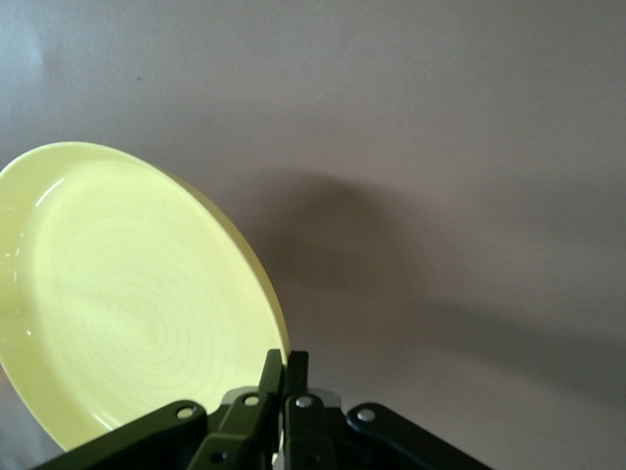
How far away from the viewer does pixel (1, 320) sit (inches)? Approx. 8.4 inches.
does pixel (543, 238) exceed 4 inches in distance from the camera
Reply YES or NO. YES.
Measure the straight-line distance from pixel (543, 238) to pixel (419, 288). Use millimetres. Approx. 79 millimetres.
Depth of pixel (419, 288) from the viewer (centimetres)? Approx. 25.1 centimetres.
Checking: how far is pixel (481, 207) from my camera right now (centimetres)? Approx. 22.1 centimetres.
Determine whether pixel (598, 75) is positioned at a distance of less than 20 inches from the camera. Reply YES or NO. YES.
